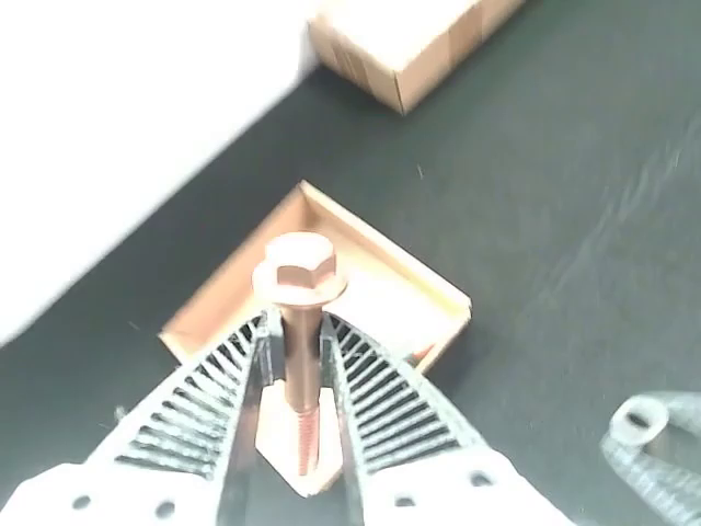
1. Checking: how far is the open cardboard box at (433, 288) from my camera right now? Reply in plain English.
14.4 inches from the camera.
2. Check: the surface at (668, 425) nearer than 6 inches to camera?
No
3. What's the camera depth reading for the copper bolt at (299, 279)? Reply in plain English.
4.4 inches or so.
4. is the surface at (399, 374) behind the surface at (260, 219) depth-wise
No
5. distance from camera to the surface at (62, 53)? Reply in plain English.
I'd say 14.2 inches.
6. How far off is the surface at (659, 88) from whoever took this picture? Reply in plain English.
The surface at (659, 88) sits about 16.3 inches away.
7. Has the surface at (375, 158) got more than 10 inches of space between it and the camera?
Yes
